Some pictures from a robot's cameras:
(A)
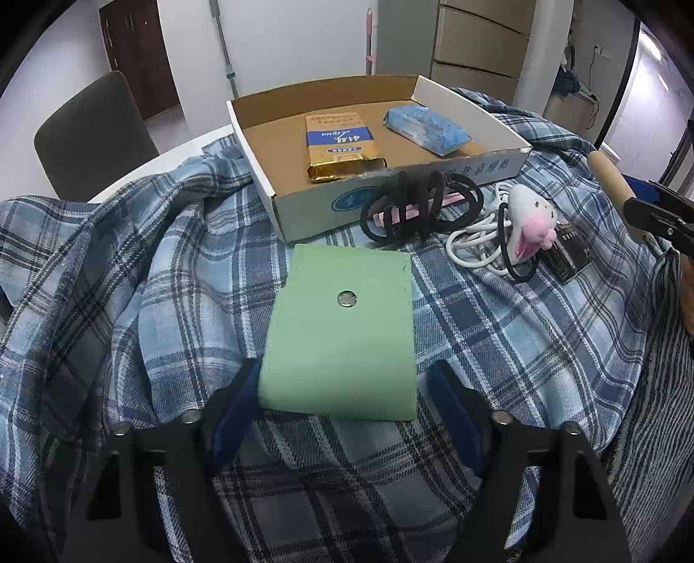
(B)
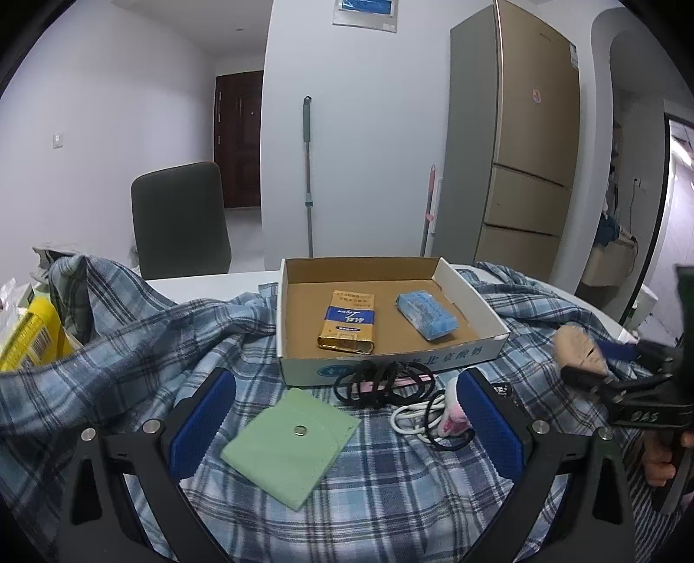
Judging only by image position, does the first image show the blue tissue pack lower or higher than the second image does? higher
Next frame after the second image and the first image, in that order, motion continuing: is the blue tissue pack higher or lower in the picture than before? higher
